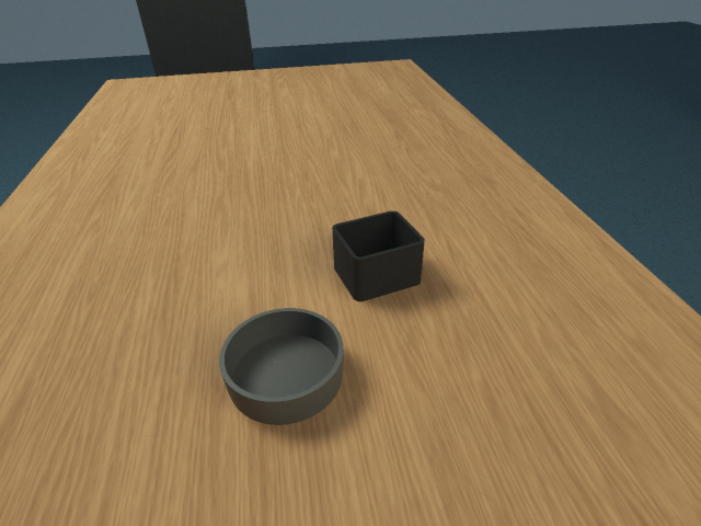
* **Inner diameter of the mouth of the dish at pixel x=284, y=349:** 10.2 centimeters
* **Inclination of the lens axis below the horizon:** 37 deg
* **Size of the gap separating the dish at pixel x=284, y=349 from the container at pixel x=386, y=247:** 6.8 centimeters
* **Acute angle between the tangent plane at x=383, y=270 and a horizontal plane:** 90 deg
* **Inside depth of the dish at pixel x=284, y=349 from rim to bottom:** 3.2 centimeters
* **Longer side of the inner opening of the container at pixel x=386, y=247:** 7.7 centimeters
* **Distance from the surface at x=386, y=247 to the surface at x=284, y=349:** 19.6 centimeters
